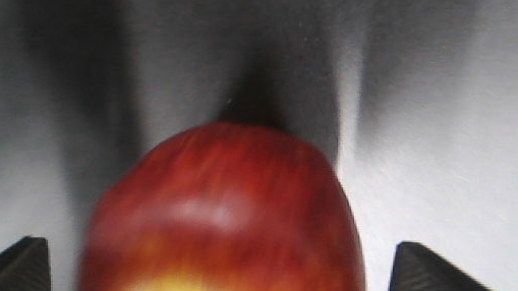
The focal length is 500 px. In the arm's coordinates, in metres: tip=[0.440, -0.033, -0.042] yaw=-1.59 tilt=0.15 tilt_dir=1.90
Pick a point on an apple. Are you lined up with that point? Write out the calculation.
Apple: pixel (223, 270)
Spot straight below the gripper: (231, 271)
Gap right in the picture ≈ 0.000 m
Gap up in the picture ≈ 0.014 m
Picture right, in the arm's axes = (cos(yaw), sin(yaw)) = (cos(-1.59), sin(-1.59)) = (-0.019, -1.000)
Picture up, in the arm's axes = (-sin(yaw), cos(yaw)) = (1.000, -0.019)
Move = gap right × picture right + gap up × picture up = 0.000 × (-0.019, -1.000) + 0.014 × (1.000, -0.019) = (0.014, 0.000) m
Goal = tip + move = (0.440, -0.033) + (0.014, 0.000) = (0.454, -0.033) m
Length of the move = √(0.014² + 0.000²) = 0.014 m
Lined up (within 0.02 m)? 0.014 < 0.02, so yes
